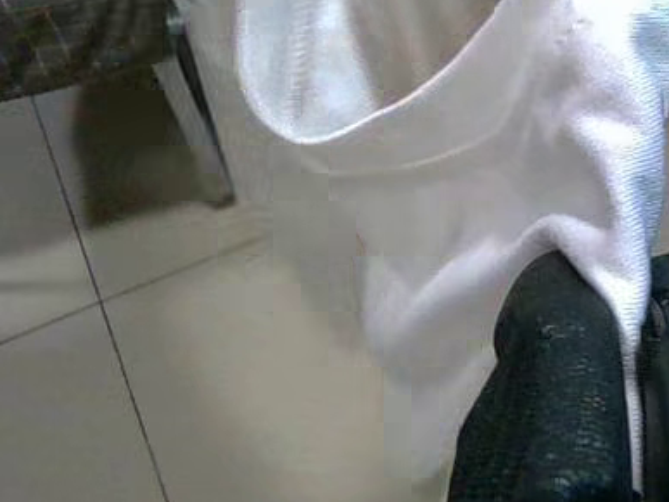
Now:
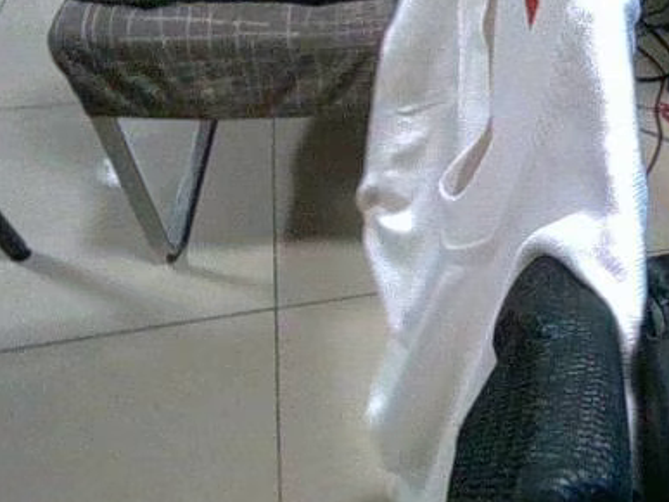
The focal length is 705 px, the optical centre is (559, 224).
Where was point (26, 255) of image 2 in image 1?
out of view
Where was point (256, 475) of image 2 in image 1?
[129, 473]
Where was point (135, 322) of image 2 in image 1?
out of view
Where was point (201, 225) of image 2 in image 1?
out of view
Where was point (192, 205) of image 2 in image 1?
out of view
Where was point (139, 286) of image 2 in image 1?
out of view
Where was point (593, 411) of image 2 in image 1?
on the gripper
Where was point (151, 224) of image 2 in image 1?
out of view
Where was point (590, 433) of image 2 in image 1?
on the gripper
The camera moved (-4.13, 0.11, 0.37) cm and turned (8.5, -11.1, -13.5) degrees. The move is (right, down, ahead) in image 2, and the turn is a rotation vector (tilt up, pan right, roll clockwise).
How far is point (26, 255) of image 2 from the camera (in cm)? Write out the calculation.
Same point in image 1: out of view, so can't triangulate
Depth ≈ 109.2 cm
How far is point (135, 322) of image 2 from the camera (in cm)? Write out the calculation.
Same point in image 1: out of view, so can't triangulate
Depth ≈ 103.7 cm
